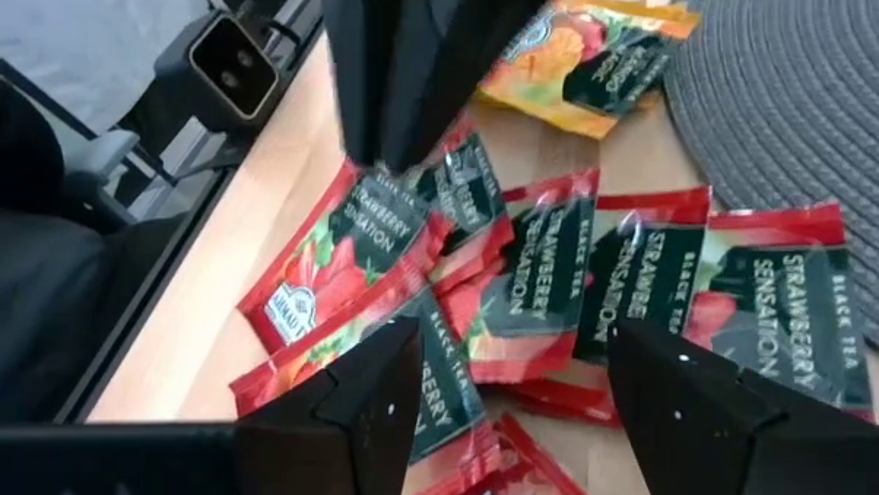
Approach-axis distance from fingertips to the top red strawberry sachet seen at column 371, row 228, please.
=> 5.7cm
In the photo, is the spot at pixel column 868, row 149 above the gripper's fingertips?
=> yes
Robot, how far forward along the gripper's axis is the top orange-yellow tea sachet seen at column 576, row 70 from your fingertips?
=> 9.7cm
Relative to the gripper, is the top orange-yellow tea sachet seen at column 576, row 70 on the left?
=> no
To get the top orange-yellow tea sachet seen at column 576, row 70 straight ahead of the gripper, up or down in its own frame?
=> up
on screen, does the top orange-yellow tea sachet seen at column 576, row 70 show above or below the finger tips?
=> above
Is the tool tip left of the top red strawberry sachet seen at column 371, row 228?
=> no
